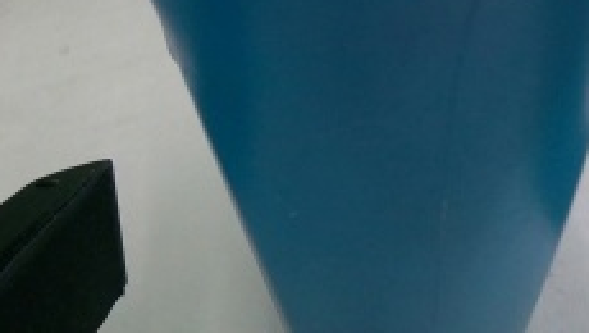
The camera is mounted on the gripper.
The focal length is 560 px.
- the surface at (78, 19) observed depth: 11 in.
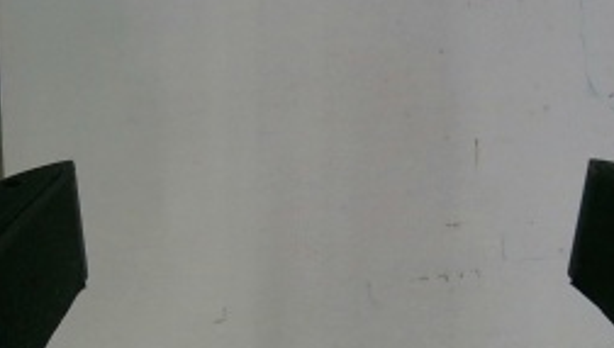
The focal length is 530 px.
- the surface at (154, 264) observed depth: 10 in.
